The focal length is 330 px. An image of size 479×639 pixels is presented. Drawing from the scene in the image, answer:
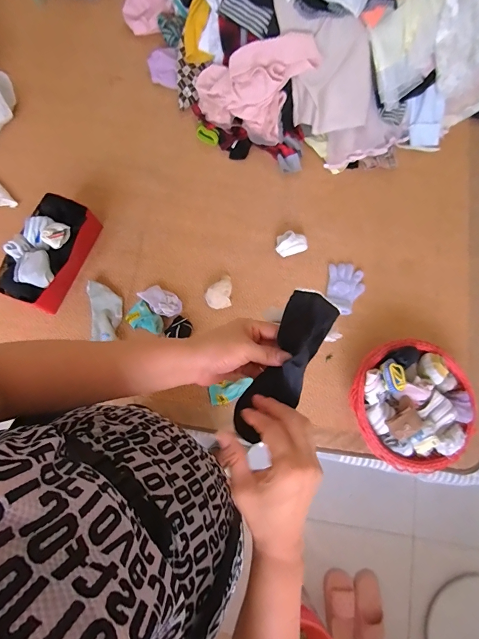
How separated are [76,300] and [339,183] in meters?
0.800

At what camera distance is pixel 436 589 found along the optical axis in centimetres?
114.3

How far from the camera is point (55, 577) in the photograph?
0.187 metres

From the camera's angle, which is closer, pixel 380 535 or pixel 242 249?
pixel 242 249

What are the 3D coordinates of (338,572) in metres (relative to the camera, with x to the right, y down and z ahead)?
(0.340, 0.865, 1.147)

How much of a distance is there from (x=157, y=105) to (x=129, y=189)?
0.270 meters

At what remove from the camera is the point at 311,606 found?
1.146 metres

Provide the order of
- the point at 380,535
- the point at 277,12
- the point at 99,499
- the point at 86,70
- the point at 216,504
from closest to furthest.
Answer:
1. the point at 99,499
2. the point at 216,504
3. the point at 277,12
4. the point at 86,70
5. the point at 380,535

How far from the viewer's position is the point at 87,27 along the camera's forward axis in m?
1.032

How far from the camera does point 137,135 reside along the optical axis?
3.312ft

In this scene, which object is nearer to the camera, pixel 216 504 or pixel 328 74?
pixel 216 504

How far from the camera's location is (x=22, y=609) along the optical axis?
6.69 inches

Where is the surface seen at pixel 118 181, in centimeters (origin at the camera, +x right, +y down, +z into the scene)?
(-35.9, -41.0, 99.3)

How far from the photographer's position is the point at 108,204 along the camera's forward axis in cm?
97.4

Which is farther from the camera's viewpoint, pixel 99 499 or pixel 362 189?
pixel 362 189

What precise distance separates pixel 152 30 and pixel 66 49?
27.6 cm

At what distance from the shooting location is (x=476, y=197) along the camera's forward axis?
3.155 ft

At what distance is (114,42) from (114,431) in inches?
47.05

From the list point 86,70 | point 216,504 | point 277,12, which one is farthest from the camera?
point 86,70

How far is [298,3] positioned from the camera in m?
0.791

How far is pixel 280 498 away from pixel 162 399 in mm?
581

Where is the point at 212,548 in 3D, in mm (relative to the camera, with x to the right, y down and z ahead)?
(-29, 250, 365)

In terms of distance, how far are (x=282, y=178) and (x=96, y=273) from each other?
59.4 cm
